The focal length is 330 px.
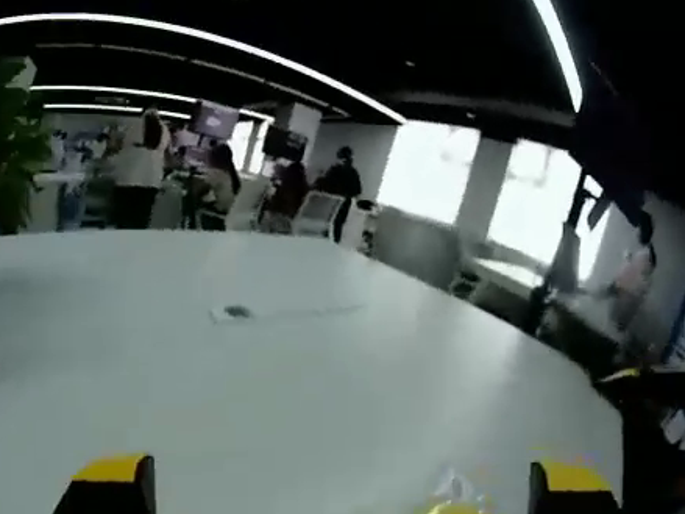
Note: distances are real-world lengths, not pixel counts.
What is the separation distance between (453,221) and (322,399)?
4.93m

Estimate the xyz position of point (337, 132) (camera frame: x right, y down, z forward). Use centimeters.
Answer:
(-9.2, -248.4, 622.4)

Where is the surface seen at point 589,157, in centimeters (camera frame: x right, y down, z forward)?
(69.6, -32.0, 72.4)

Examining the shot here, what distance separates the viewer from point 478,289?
219.5cm

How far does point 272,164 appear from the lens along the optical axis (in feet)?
12.03

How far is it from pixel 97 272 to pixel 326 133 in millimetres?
6413

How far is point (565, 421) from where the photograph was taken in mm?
382

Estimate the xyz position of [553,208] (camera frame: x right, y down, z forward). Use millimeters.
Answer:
(2891, -780, 3889)

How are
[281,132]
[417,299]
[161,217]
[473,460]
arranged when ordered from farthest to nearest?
[281,132], [161,217], [417,299], [473,460]

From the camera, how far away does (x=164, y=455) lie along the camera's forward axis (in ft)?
0.65

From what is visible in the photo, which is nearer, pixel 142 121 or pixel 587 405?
pixel 587 405

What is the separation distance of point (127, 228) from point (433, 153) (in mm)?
4563

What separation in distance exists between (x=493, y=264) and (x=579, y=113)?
1907 millimetres

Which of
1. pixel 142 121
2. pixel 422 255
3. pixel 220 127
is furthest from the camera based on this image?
pixel 220 127

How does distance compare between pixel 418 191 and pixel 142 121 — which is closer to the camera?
pixel 142 121

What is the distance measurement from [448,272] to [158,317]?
146.7 cm

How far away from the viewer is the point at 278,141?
3.48m

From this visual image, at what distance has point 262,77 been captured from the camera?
15.863 feet

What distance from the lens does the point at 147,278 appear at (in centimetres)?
51.8

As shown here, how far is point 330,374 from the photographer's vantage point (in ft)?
1.27

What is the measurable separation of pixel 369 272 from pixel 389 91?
4.48m

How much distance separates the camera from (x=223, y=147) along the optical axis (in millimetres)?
2658

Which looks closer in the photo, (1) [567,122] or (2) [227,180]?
(2) [227,180]
